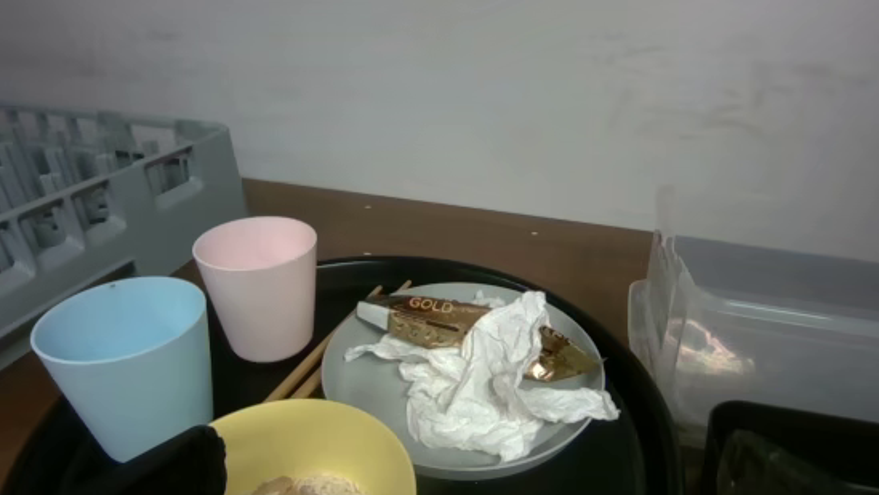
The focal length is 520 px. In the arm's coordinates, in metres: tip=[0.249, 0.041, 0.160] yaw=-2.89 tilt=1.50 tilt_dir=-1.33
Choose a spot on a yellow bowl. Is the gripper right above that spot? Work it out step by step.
Yellow bowl: at (298, 439)
Spot straight below the gripper: below the image
Gap right in the image ≈ -0.083 m
Gap up in the image ≈ 0.124 m
Image right, in the arm's axes = (cos(yaw), sin(yaw)) = (cos(-2.89), sin(-2.89)) = (-0.969, -0.249)
Image up, in the arm's axes = (-sin(yaw), cos(yaw)) = (0.249, -0.969)
Move = gap right * image right + gap up * image up = -0.083 * (-0.969, -0.249) + 0.124 * (0.249, -0.969) = (0.111, -0.099) m
New position = tip + move = (0.249, 0.041) + (0.111, -0.099) = (0.360, -0.058) m
Length of the move = sqrt(0.111^2 + (-0.099)^2) = 0.149 m
Lined up (within 0.02 m)? 0.149 >= 0.02, so no
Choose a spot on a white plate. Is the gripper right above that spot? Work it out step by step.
White plate: at (365, 385)
Spot straight below the gripper: below the image
Gap right in the image ≈ -0.062 m
Gap up in the image ≈ 0.201 m
Image right, in the arm's axes = (cos(yaw), sin(yaw)) = (cos(-2.89), sin(-2.89)) = (-0.969, -0.249)
Image up, in the arm's axes = (-sin(yaw), cos(yaw)) = (0.249, -0.969)
Move = gap right * image right + gap up * image up = -0.062 * (-0.969, -0.249) + 0.201 * (0.249, -0.969) = (0.110, -0.179) m
New position = tip + move = (0.249, 0.041) + (0.110, -0.179) = (0.359, -0.138) m
Length of the move = sqrt(0.110^2 + (-0.179)^2) = 0.210 m
Lined up (within 0.02 m)? 0.210 >= 0.02, so no
